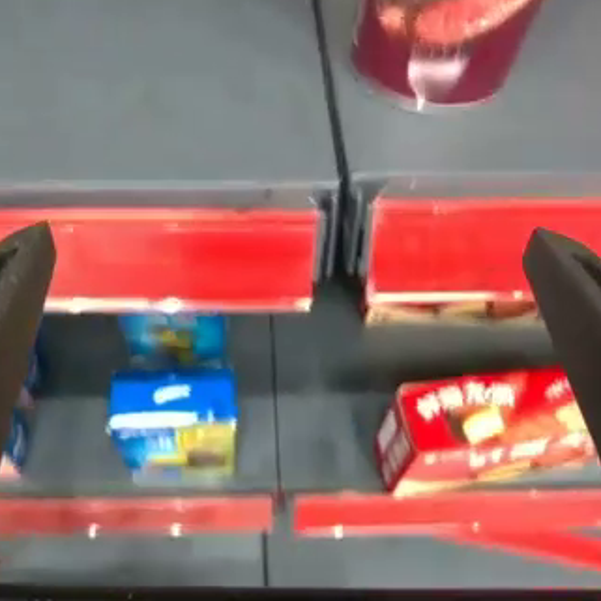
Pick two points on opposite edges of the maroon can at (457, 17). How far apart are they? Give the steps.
Physical span ≈ 6.1 cm
Edge pixels: (358, 17), (532, 17)
Span in pixels = 532 − 358 = 174 px
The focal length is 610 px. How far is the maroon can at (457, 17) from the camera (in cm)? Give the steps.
Depth = focal length × physical span / span in pixels = 610 × 6.1 / 174 = 21.4 cm
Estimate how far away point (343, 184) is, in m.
0.226
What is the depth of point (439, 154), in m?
0.226
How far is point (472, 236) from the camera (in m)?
0.220
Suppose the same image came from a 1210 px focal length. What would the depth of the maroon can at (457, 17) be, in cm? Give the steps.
Depth = focal length × physical span / span in pixels = 1210 × 6.1 / 174 = 42.4 cm
